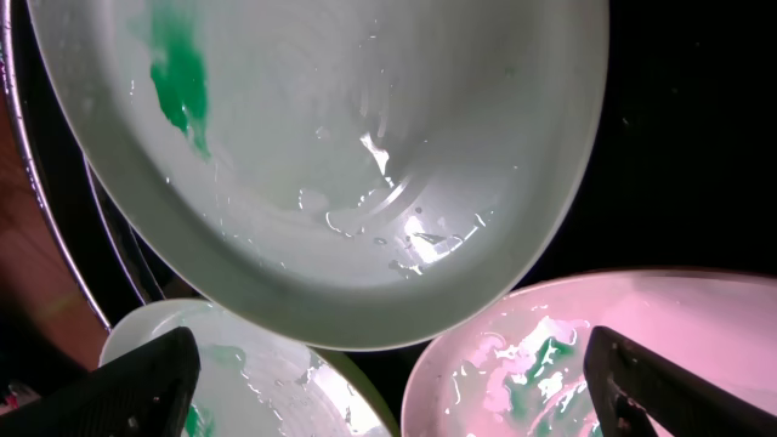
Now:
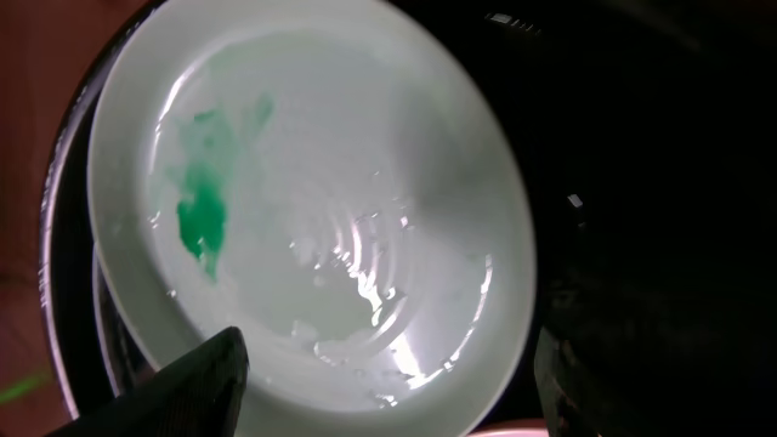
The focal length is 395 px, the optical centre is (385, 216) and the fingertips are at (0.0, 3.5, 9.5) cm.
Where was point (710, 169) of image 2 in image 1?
out of view
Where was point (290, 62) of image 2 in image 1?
out of view
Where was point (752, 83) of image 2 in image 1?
out of view
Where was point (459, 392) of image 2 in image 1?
[497, 251]
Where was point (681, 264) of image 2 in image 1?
out of view
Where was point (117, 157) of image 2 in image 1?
[66, 10]
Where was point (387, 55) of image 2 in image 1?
out of view
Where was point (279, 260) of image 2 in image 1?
[273, 120]
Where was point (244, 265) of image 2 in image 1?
[236, 132]
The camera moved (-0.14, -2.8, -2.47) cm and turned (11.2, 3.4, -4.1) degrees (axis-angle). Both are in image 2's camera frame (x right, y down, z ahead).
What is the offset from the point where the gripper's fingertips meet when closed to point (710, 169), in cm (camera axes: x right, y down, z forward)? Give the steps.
In image 1: out of view, so can't triangulate
Estimated depth ≈ 10.7 cm
Right of the camera = (x − centre x) × depth ÷ focal length = (710 − 385) × 10.7 ÷ 395 = 8.8 cm
Down from the camera = (y − centre y) × depth ÷ focal length = (169 − 216) × 10.7 ÷ 395 = -1.3 cm
From the fingertips = (right, down, depth) − fingertips = (8.8, -1.3, 10.7) − (0.0, 3.5, 9.5) = (8.8, -4.8, 1.2) cm
Between the fingers? no
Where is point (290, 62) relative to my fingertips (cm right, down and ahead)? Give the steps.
In image 1: out of view, so can't triangulate
Estimated depth ≈ 13.3 cm
Right of the camera = (x − centre x) × depth ÷ focal length = (290 − 385) × 13.3 ÷ 395 = -3.2 cm
Down from the camera = (y − centre y) × depth ÷ focal length = (62 − 216) × 13.3 ÷ 395 = -5.2 cm
From the fingertips = (right, down, depth) − fingertips = (-3.2, -5.2, 13.3) − (0.0, 3.5, 9.5) = (-3.2, -8.7, 3.8) cm
Between the fingers? no
